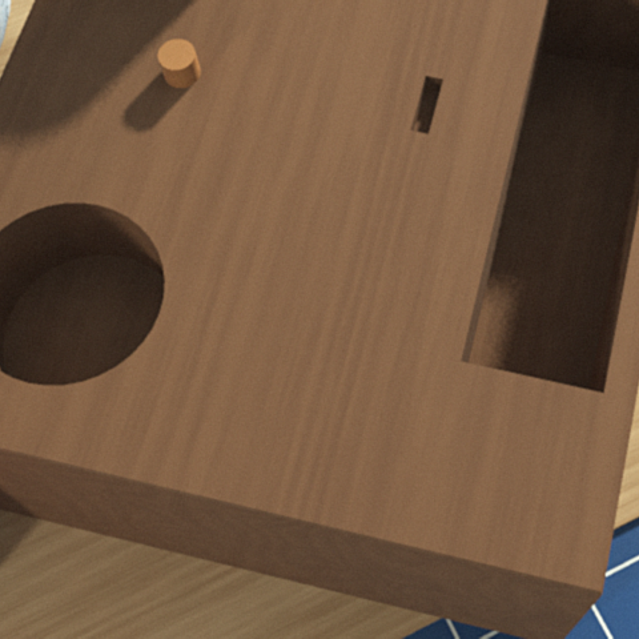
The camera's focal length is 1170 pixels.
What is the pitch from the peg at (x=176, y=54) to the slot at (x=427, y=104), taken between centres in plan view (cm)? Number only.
6.0
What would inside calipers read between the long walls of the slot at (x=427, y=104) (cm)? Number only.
0.4
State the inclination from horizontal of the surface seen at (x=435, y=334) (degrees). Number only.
0
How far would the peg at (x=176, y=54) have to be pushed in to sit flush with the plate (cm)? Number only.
0.7
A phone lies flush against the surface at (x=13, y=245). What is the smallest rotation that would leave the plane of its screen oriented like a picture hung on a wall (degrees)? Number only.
0
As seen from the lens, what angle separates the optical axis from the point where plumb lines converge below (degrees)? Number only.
23
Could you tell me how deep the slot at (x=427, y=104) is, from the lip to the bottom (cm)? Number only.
0.5
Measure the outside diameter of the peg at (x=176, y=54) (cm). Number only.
0.9
